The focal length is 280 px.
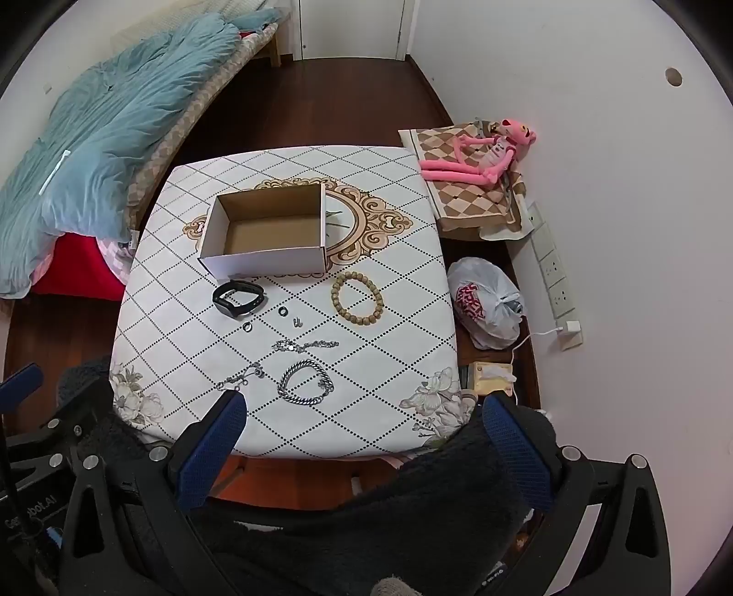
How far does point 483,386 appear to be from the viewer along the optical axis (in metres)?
0.718

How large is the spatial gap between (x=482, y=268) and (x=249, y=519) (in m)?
0.854

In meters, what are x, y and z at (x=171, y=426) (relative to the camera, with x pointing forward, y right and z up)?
(0.315, -0.280, -0.167)

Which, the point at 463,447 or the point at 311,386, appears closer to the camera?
the point at 463,447

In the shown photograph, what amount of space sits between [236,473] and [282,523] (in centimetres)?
44.0

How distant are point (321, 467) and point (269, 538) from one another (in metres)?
0.488

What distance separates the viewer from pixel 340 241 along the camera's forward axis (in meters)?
0.436

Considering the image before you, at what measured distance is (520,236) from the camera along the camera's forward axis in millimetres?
761

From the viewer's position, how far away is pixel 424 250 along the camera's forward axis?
17.31 inches

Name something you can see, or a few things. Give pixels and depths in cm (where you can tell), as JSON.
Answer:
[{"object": "bead bracelet", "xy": [358, 298]}, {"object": "knotted plastic bag", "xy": [486, 303], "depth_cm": 70.6}, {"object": "pink plush toy", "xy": [499, 156], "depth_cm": 70.1}, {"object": "checkered cushion", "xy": [472, 202], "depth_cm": 77.5}]

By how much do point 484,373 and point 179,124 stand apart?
3.881 feet

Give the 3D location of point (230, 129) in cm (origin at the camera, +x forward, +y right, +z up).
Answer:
(119.3, -73.7, 100.1)

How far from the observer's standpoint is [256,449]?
322 millimetres

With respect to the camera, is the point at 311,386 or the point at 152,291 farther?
the point at 152,291

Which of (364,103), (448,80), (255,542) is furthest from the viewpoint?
(364,103)

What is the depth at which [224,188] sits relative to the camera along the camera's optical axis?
1.541 ft

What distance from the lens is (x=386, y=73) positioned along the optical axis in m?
1.538

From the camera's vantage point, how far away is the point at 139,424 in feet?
0.997
